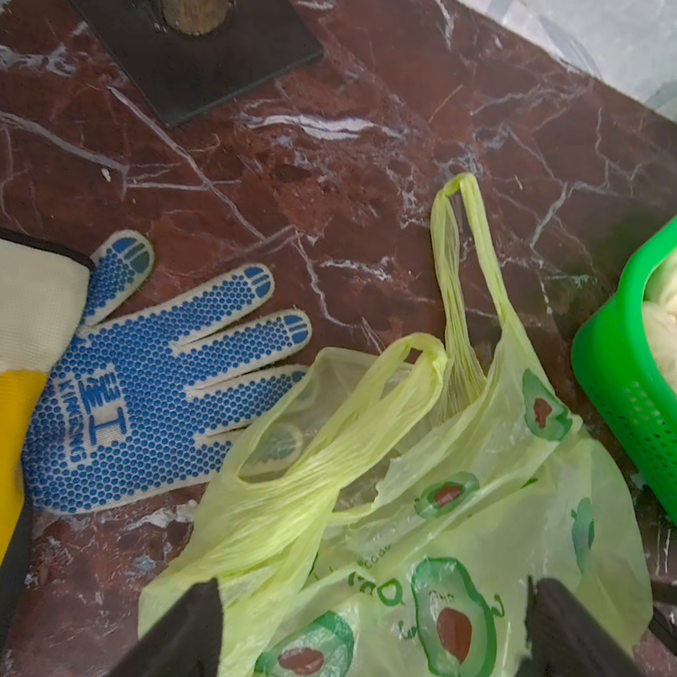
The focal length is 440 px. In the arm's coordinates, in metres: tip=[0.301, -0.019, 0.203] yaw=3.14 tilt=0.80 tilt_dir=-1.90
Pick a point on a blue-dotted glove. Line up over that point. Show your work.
Blue-dotted glove: pixel (154, 389)
Where the gripper would land: (291, 541)
Error right in the picture ≈ -0.078 m
Error up in the picture ≈ 0.078 m
Picture right, in the arm's axes = (cos(yaw), sin(yaw)) = (cos(3.14), sin(3.14)) = (-1.000, 0.002)
Picture up, in the arm's axes = (-sin(yaw), cos(yaw)) = (-0.002, -1.000)
Move = error right * picture right + error up * picture up = -0.078 * (-1.000, 0.002) + 0.078 * (-0.002, -1.000) = (0.078, -0.078) m
Goal = tip + move = (0.301, -0.019) + (0.078, -0.078) = (0.379, -0.097) m
Distance to move = sqrt(0.078^2 + (-0.078)^2) = 0.110 m
Lined up before the move (within 0.02 m)? 0.110 >= 0.02, so no
